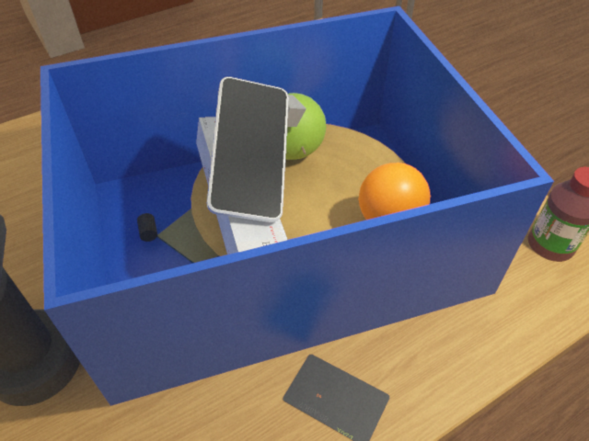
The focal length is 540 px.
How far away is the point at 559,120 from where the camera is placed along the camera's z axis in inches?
85.41

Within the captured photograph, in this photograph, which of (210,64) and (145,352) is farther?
(210,64)

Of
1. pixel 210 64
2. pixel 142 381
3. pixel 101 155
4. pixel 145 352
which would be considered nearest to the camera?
pixel 145 352

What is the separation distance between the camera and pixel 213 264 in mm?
386

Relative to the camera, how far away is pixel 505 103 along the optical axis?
224.4 centimetres

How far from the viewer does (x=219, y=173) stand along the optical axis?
492 mm

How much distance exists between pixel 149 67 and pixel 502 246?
0.405m

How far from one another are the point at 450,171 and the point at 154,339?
1.163 ft

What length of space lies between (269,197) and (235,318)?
11.9 cm

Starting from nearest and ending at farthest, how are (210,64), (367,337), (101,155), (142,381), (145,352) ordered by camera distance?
(145,352)
(142,381)
(367,337)
(210,64)
(101,155)

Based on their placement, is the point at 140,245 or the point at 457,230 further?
the point at 140,245

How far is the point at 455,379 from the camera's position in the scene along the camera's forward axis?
19.96 inches

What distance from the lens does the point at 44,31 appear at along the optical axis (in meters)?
2.374

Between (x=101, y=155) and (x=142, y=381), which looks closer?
(x=142, y=381)

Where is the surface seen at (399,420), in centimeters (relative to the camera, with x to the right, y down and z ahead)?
(9.5, 18.0, 48.2)

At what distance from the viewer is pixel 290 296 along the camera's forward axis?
446 mm

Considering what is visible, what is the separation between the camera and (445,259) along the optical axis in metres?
0.481

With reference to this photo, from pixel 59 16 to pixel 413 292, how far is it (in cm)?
238.8

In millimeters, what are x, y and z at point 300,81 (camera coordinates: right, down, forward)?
(7, -169, 651)

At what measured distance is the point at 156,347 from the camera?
442 mm

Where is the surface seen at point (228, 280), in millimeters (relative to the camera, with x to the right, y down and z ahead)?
(-49, 45, 403)

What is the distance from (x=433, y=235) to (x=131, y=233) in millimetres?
351

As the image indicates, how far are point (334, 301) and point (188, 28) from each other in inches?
96.66
